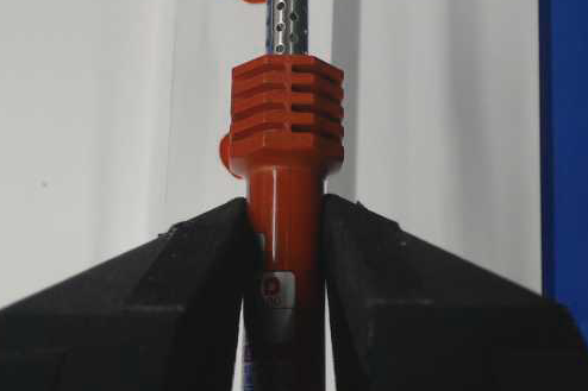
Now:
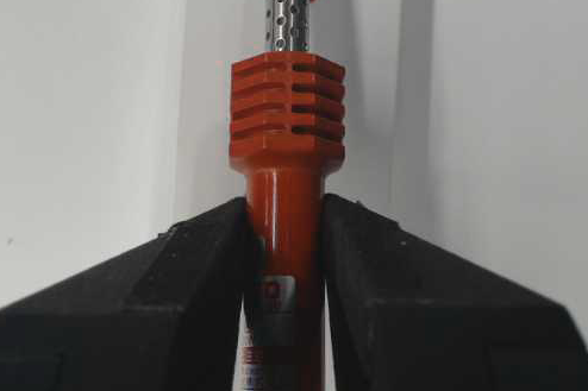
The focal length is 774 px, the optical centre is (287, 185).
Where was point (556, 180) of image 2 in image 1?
[460, 137]
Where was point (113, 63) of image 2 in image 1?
[122, 51]
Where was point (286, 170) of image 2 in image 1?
moved
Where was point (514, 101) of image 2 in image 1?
[426, 78]
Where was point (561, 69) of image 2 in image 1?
[461, 54]
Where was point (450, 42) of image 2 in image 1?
[376, 34]
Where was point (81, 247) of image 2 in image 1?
[98, 188]
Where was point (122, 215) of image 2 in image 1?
[129, 164]
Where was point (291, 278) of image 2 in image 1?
moved
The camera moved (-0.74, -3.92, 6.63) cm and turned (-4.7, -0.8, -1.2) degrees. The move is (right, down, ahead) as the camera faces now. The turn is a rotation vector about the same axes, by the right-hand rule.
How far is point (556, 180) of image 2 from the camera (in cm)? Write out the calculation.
Same point in image 1: (460, 137)
Lens distortion: small
Without the rotation = (460, 137) rotated by (4.7, 0.8, 1.2) degrees = (475, 76)
Parallax in y = 76 - 180 = -104 px
Pixels from centre = 76 - 185 = -109 px
Depth = (focal length · move down - pixels from centre · move ahead) / parallax = (774 · (-3.92) - (-109) · 6.63) / (-104) = (-3034.08 - (-722.67)) / (-104) = -2311.41 / (-104) = 22.2 cm
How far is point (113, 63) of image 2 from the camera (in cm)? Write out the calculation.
Same point in image 1: (122, 51)
Lens distortion: small
Without the rotation = (122, 51) rotated by (4.7, 0.8, 1.2) degrees = (134, -18)
Parallax in y = -18 - 63 = -81 px
Pixels from centre = -18 - 185 = -203 px
Depth = (focal length · move down - pixels from centre · move ahead) / parallax = (774 · (-3.92) - (-203) · 6.63) / (-81) = (-3034.08 - (-1345.89)) / (-81) = -1688.19 / (-81) = 20.8 cm
